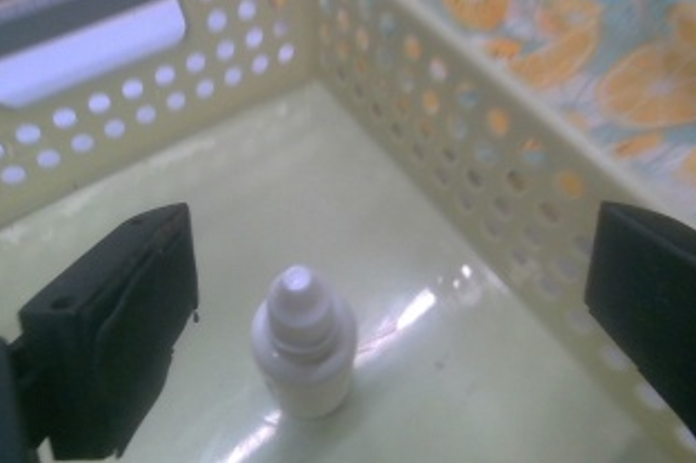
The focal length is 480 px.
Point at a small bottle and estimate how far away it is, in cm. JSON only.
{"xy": [303, 330], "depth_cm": 11.6}
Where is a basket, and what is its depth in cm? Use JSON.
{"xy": [234, 21], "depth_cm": 21.9}
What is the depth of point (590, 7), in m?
0.297
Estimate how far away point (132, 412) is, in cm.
7.3
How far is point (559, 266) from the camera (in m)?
0.167
